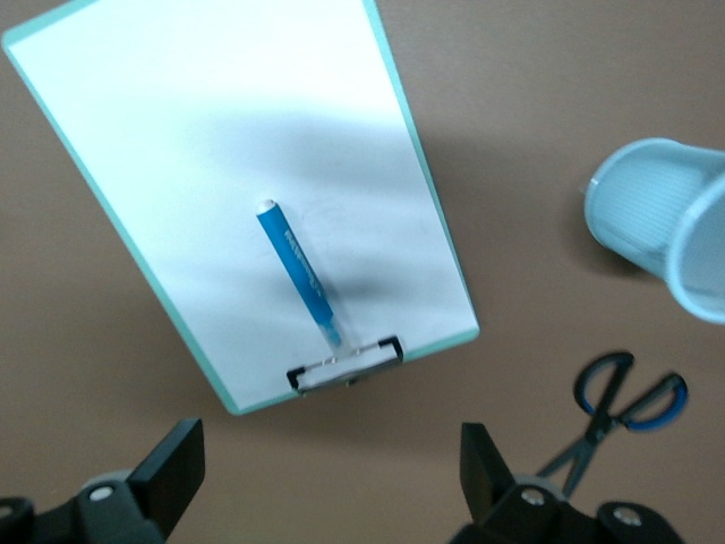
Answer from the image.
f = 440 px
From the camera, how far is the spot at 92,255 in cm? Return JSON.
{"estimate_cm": 32.2}
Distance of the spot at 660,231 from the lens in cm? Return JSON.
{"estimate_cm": 23.5}
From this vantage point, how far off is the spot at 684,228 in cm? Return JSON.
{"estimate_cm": 21.8}
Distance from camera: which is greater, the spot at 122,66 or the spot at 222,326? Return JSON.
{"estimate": "spot at 222,326"}
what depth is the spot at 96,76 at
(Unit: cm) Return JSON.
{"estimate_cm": 27.7}
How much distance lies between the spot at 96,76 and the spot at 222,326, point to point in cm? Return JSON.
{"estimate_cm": 19.0}
